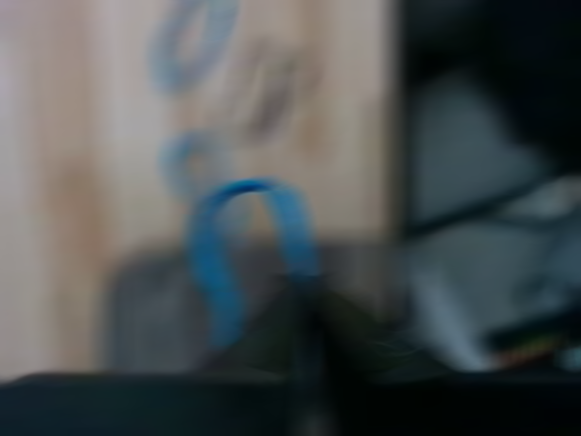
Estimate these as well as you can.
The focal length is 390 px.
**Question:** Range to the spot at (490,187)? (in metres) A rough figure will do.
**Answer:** The depth is 0.40 meters.

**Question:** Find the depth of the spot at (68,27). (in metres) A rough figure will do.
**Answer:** Depth: 0.23 meters.

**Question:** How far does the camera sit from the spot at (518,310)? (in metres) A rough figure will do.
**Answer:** Its depth is about 0.45 meters.

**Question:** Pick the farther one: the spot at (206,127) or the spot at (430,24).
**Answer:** The spot at (430,24) is more distant.

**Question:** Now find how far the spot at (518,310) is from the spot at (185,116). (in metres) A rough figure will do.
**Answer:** approx 0.41 meters

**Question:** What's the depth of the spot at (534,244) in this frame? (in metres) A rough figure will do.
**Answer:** It's 0.44 meters away.

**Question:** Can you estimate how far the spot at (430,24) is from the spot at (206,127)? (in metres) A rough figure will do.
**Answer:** They're about 0.23 meters apart.

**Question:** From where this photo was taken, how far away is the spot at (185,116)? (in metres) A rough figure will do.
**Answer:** I'd say 0.27 meters.

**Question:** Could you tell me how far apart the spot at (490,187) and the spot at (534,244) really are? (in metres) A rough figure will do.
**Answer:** Looks like 0.10 meters.

